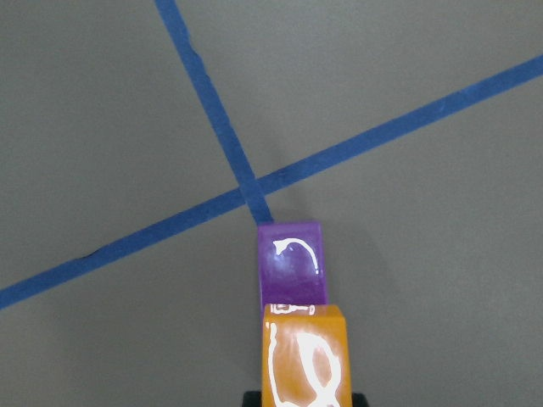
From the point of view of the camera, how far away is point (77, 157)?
0.706 ft

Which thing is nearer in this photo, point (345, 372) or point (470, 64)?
point (345, 372)

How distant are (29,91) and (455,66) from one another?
23.0 centimetres

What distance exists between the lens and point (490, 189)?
208mm

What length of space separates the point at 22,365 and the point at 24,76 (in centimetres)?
16.1

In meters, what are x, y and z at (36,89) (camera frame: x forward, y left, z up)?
(0.215, 0.129, 0.062)

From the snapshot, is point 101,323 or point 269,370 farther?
point 101,323

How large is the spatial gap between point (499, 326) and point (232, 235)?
152 mm

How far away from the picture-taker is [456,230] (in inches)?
8.24

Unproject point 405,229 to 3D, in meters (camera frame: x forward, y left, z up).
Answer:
(0.210, -0.071, -0.015)

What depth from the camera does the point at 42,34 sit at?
8.41 inches

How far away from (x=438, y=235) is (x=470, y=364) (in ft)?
0.237

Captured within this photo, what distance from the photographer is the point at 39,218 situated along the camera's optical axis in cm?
21.7

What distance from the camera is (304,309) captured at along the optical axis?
154mm

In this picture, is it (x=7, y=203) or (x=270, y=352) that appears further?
(x=7, y=203)

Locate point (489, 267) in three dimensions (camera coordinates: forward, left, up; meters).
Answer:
(0.209, -0.116, -0.035)

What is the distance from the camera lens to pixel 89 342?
0.218 meters

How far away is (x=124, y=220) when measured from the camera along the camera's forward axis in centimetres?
21.6

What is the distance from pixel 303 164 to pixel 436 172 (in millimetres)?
71

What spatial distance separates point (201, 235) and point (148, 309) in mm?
51

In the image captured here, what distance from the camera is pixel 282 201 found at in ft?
0.696
